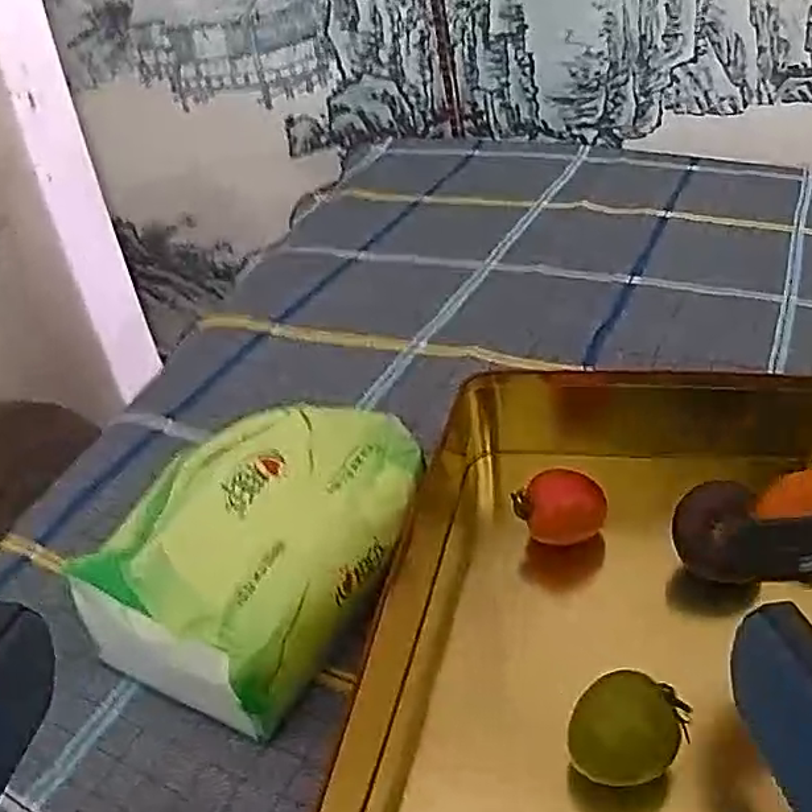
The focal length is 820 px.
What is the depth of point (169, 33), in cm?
86.4
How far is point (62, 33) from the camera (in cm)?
89.5
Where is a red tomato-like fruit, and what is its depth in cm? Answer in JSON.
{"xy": [563, 505], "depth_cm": 31.8}
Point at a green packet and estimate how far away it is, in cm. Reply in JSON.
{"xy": [254, 547], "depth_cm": 28.2}
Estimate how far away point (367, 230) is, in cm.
64.4
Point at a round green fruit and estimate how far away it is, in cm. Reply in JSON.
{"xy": [629, 725], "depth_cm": 22.3}
